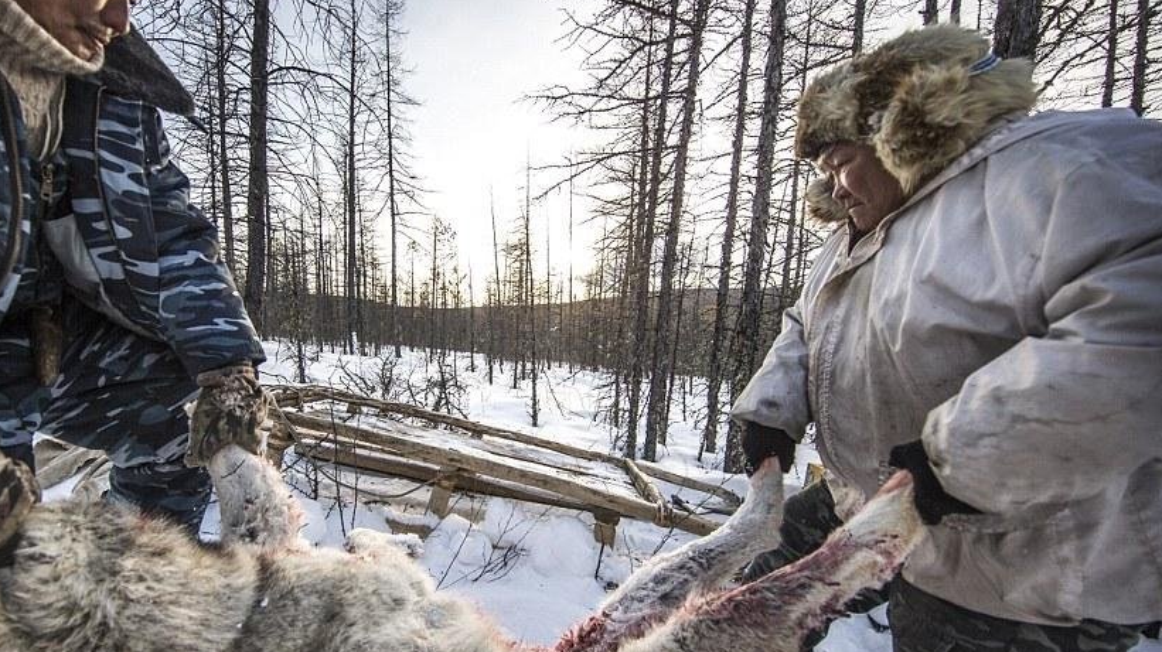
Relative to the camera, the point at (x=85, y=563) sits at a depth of 58.5cm.
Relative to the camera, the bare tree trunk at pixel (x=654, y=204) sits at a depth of 469.6cm.
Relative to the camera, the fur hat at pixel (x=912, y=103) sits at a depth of 87.1cm.
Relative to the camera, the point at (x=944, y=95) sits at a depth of 84.9cm.
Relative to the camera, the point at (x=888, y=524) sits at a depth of 73.0cm.
